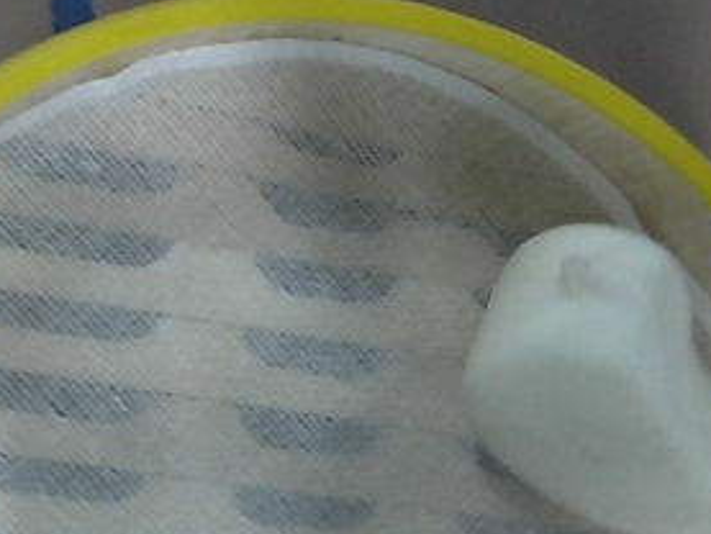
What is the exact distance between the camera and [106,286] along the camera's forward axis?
0.776 ft

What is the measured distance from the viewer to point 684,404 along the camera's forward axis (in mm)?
232

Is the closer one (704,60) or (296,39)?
(296,39)

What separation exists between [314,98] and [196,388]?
0.063m

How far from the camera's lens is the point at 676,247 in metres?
0.251

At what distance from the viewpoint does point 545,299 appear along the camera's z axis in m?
0.228

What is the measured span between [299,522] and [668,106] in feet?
0.451

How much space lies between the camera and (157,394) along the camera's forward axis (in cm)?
24.1

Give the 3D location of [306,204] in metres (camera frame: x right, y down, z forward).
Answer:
(-0.010, -0.013, 0.246)

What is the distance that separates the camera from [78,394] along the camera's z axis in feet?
0.772

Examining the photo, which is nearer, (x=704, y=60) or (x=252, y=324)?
(x=252, y=324)

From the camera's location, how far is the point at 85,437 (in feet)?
0.775

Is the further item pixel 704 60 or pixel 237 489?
pixel 704 60

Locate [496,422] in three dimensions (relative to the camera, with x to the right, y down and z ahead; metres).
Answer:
(0.027, 0.030, 0.240)

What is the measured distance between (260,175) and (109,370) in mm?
50

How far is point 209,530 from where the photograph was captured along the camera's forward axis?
0.243 metres

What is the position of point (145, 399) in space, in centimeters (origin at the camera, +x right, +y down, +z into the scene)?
(-4.2, 2.7, 24.0)

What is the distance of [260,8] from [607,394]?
97 millimetres

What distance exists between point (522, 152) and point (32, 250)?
101 millimetres

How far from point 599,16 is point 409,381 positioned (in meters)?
0.106

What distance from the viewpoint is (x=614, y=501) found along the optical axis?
245 millimetres
